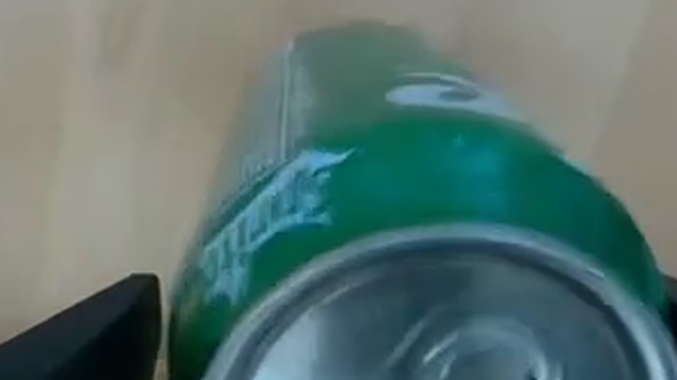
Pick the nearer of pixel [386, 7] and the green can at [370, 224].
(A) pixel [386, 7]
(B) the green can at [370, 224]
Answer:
B
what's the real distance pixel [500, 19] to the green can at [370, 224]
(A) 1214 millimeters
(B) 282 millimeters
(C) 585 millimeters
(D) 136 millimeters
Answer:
D
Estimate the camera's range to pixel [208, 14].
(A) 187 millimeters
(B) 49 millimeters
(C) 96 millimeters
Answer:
A
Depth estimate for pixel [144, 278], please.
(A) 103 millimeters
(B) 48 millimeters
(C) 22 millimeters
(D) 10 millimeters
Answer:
A
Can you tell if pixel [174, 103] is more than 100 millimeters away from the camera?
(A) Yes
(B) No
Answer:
A
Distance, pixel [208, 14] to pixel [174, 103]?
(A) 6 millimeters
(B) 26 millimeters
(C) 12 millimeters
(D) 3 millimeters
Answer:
B
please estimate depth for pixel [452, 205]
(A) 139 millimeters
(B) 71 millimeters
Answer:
B
